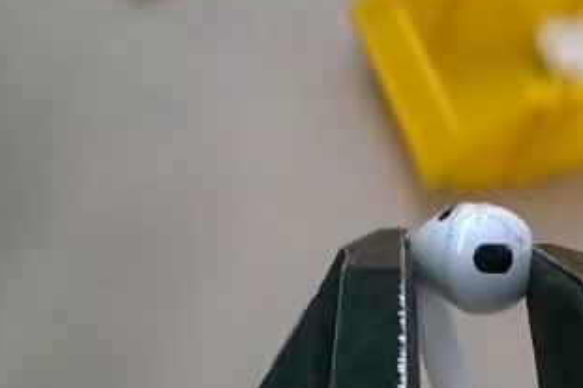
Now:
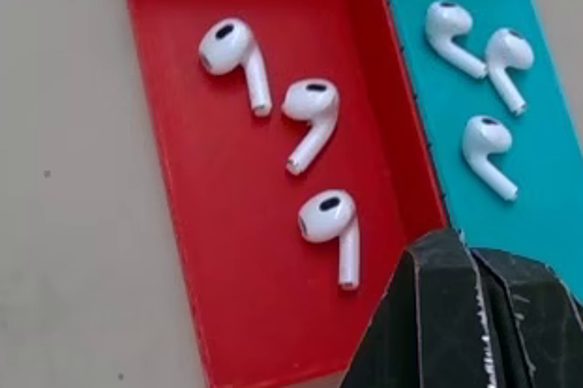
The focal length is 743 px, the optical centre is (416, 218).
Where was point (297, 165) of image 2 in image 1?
out of view
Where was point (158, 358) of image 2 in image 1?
out of view
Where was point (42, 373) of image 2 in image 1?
out of view
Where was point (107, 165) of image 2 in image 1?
out of view
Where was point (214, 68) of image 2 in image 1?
out of view
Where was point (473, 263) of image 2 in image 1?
on the gripper
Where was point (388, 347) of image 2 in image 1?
on the gripper
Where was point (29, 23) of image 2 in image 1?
out of view
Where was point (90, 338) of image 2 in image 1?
out of view
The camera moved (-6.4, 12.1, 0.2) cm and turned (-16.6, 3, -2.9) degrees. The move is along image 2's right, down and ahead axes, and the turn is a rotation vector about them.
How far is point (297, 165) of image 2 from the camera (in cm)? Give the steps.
Same point in image 1: out of view, so can't triangulate
Estimated depth ~ 23.3 cm
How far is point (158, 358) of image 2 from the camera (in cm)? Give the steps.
Same point in image 1: out of view, so can't triangulate
Estimated depth ~ 21.6 cm
